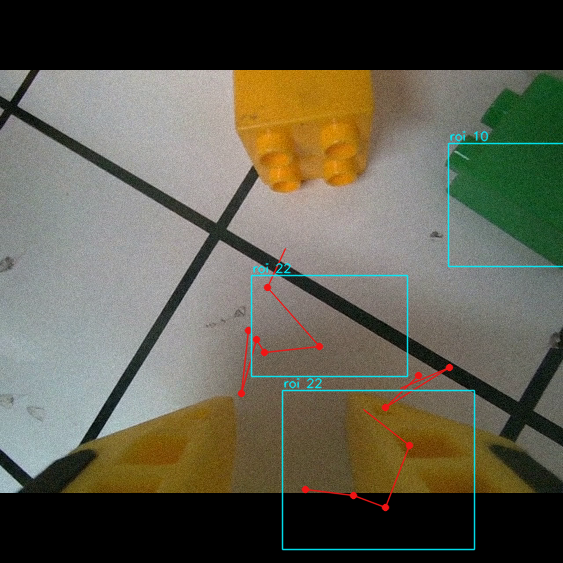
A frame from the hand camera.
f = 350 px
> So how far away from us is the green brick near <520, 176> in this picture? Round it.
0.08 m
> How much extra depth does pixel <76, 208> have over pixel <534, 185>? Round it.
0.04 m
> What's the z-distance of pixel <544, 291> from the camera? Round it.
0.09 m
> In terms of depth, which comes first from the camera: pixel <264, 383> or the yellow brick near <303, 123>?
The yellow brick near <303, 123>
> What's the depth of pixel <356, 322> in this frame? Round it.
0.10 m
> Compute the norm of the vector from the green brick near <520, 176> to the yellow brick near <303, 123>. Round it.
0.05 m
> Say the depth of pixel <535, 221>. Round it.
0.08 m
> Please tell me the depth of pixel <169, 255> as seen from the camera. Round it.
0.11 m
